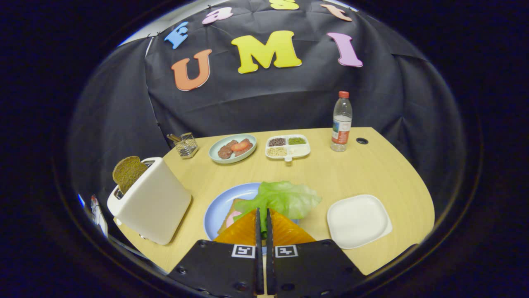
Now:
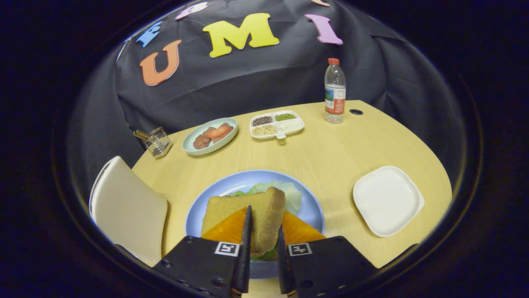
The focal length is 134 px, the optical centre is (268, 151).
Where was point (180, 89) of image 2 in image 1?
[209, 99]
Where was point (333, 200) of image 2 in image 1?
[312, 213]
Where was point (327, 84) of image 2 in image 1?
[335, 116]
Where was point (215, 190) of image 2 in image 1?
[231, 193]
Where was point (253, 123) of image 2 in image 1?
[269, 143]
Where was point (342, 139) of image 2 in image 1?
[338, 167]
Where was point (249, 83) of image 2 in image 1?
[272, 103]
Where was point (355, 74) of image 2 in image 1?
[371, 99]
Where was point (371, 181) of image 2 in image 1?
[347, 204]
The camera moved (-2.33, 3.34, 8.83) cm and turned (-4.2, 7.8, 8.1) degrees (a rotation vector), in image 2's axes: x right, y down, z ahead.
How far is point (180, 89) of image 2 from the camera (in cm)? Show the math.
Match in image 1: (209, 99)
Lens distortion: too large to triangulate
Depth ≈ 51.2 cm
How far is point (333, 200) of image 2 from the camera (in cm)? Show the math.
Match in image 1: (312, 213)
Lens distortion: too large to triangulate
Depth ≈ 17.6 cm
